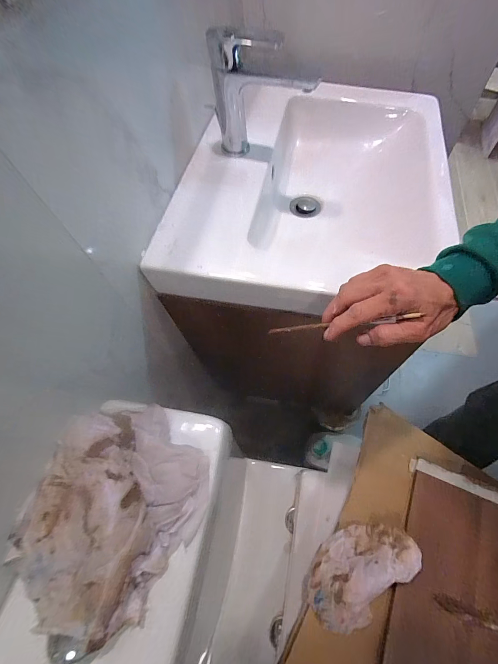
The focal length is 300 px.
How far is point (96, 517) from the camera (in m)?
0.260
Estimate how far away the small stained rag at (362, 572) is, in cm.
48.1
